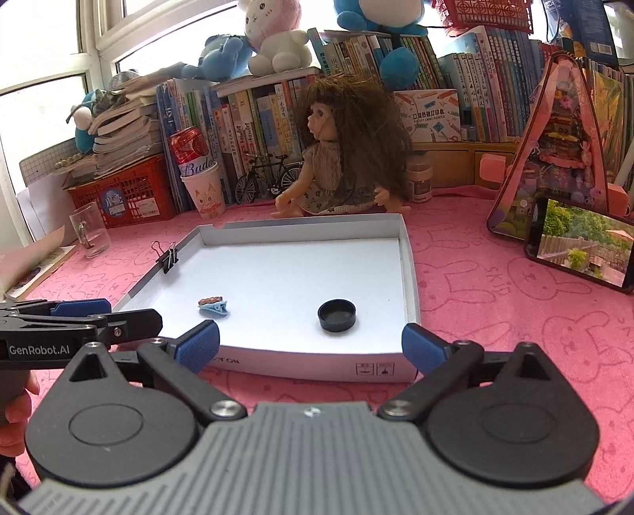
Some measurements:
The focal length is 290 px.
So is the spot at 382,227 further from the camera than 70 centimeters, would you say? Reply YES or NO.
NO.
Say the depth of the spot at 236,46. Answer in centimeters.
47
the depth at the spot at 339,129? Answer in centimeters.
40
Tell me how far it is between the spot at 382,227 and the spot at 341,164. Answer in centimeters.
12
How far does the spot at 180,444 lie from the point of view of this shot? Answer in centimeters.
4
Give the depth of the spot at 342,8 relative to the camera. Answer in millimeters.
408
